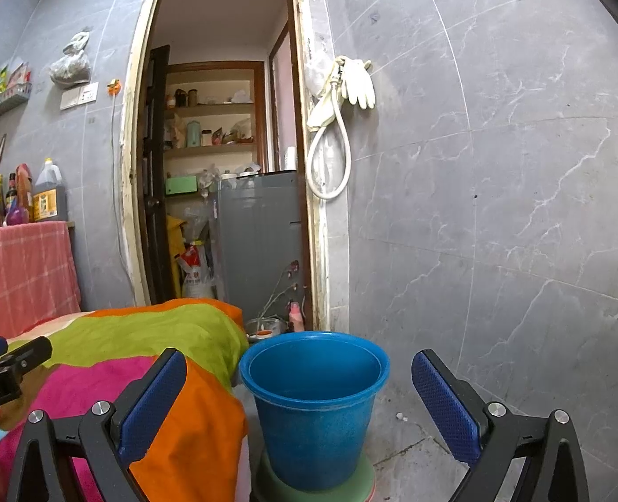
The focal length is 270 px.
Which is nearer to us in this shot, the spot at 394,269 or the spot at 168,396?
The spot at 168,396, it seems.

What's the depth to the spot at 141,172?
Looks like 0.895 metres.

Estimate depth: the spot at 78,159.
Roughly 0.668 metres.

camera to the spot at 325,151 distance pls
1.017 metres.

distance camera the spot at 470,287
Around 0.546 metres.

